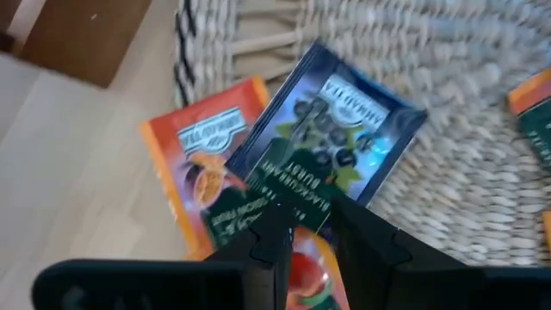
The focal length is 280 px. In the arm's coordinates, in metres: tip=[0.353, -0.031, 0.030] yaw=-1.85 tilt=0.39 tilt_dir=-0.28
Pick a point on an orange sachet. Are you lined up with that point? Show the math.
Orange sachet: pixel (207, 164)
Going straight down, the gripper lands at: (299, 200)
Offset right in the picture ≈ -0.044 m
Offset up in the picture ≈ 0.016 m
Picture right, in the arm's axes = (cos(yaw), sin(yaw)) = (cos(-1.85), sin(-1.85)) = (-0.276, -0.961)
Picture up, in the arm's axes = (-sin(yaw), cos(yaw)) = (0.961, -0.276)
Move = offset right * picture right + offset up * picture up = -0.044 * (-0.276, -0.961) + 0.016 * (0.961, -0.276) = (0.028, 0.038) m
Target = tip + move = (0.353, -0.031) + (0.028, 0.038) = (0.381, 0.007) m
Distance to move = sqrt(0.028^2 + 0.038^2) = 0.047 m
Lined up (within 0.02 m)? 0.047 >= 0.02, so no
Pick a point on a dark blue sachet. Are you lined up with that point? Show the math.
Dark blue sachet: pixel (331, 139)
Going straight down, the gripper lands at: (299, 200)
Offset right in the picture ≈ 0.016 m
Offset up in the picture ≈ 0.028 m
Picture right, in the arm's axes = (cos(yaw), sin(yaw)) = (cos(-1.85), sin(-1.85)) = (-0.276, -0.961)
Picture up, in the arm's axes = (-sin(yaw), cos(yaw)) = (0.961, -0.276)
Move = offset right * picture right + offset up * picture up = 0.016 * (-0.276, -0.961) + 0.028 * (0.961, -0.276) = (0.022, -0.023) m
Target = tip + move = (0.353, -0.031) + (0.022, -0.023) = (0.375, -0.054) m
Distance to move = sqrt(0.022^2 + (-0.023)^2) = 0.032 m
Lined up (within 0.02 m)? 0.032 >= 0.02, so no
